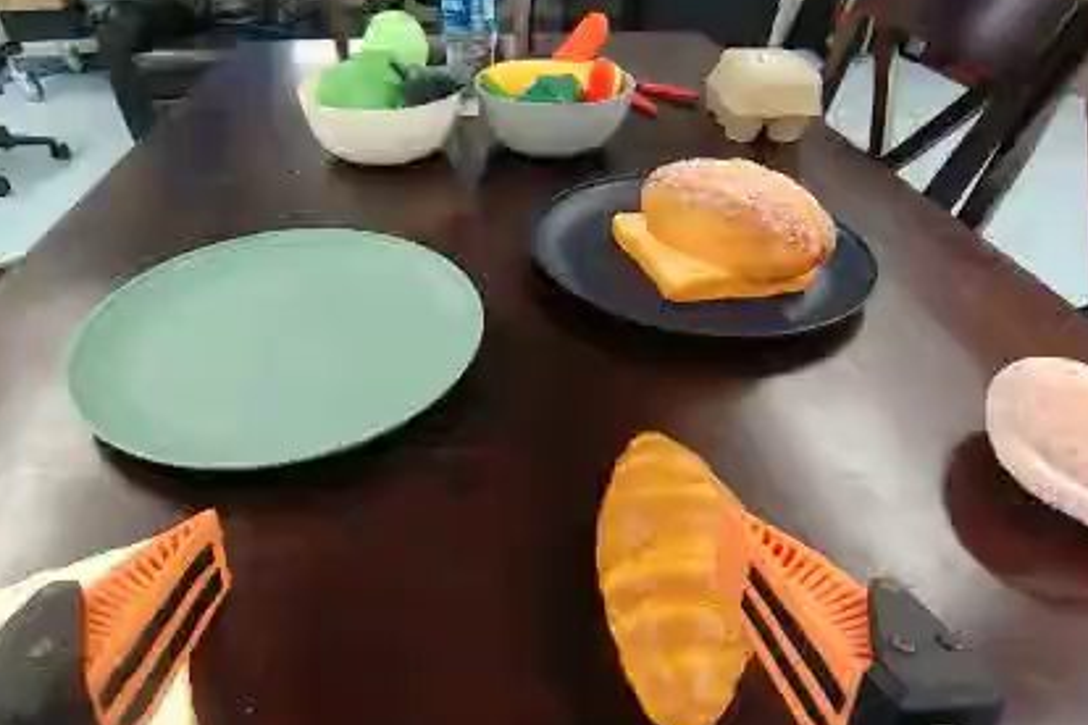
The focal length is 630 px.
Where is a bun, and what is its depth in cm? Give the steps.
Location: (729, 214)
Opposite edges: (650, 178), (829, 255)
Span in pixels = sqrt((829 - 650)^2 + (255 - 178)^2) = 195 px
Physical span ≈ 12.8 cm
Depth = focal length * physical span / span in pixels = 630 * 12.8 / 195 = 41.4 cm
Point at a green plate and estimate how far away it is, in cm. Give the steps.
Location: (285, 345)
Opposite edges: (71, 394), (479, 303)
Span in pixels = sqrt((479 - 71)^2 + (394 - 303)^2) = 418 px
Physical span ≈ 24.3 cm
Depth = focal length * physical span / span in pixels = 630 * 24.3 / 418 = 36.6 cm
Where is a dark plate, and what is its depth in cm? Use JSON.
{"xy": [579, 253], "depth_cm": 48.0}
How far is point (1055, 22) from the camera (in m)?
0.555
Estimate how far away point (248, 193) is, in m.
0.578
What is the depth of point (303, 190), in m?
0.578
